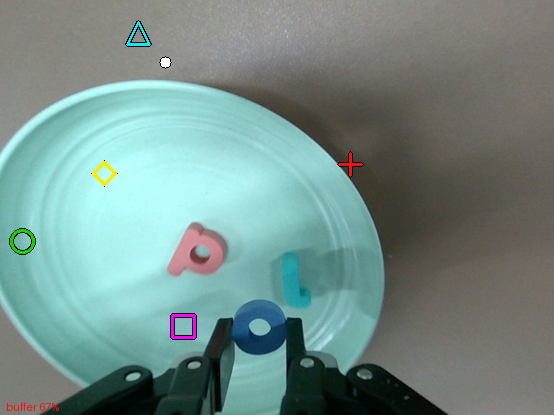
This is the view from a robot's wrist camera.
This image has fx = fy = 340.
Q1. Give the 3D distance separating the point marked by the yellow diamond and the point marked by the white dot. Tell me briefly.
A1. It's about 6.2 cm.

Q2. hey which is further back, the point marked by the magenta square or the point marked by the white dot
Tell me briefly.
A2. The point marked by the magenta square is the farther one.

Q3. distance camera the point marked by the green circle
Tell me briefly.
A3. 17.1 cm.

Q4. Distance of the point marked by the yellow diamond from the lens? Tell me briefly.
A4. The camera is 16.6 cm from the point marked by the yellow diamond.

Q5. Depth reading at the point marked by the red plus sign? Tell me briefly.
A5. 16.4 cm, roughly.

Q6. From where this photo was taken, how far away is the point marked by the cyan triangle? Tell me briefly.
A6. Estimated at 14.8 cm.

